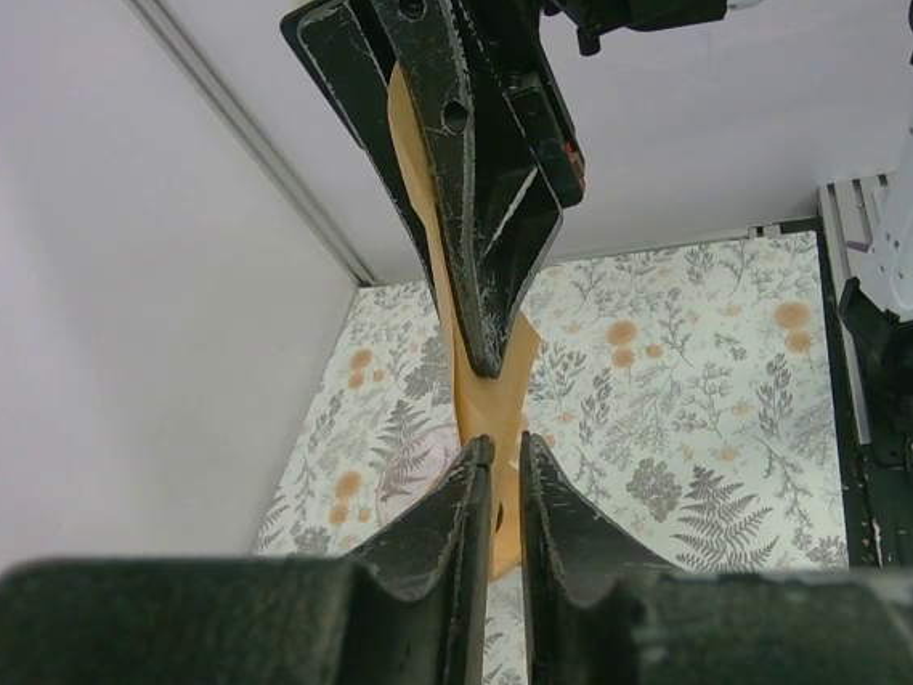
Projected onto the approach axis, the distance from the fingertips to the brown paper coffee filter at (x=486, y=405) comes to 4 cm.
